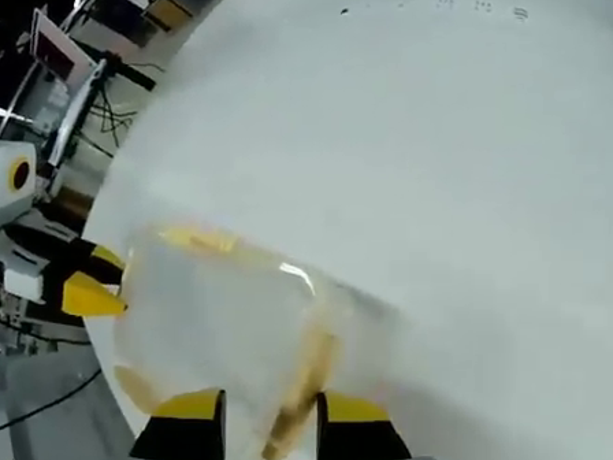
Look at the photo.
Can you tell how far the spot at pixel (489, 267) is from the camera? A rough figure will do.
Around 6in.
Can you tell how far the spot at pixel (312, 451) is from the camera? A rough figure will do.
Around 6in.
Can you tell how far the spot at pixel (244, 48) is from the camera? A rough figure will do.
Around 15in.
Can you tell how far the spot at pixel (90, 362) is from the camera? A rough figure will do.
Around 14in.
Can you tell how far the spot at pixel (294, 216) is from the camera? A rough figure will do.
Around 9in.
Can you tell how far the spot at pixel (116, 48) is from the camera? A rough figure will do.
Around 149in.
